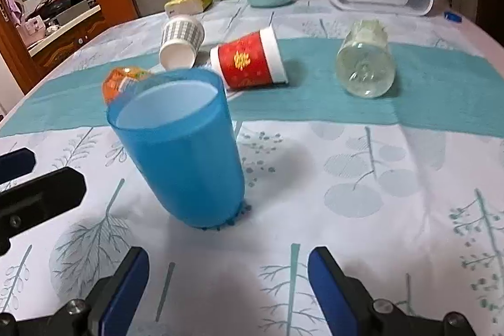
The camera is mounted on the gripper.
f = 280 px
the blue plastic cup breadth	2.3 inches
the blue plastic cup tip-to-tip length	4.3 inches
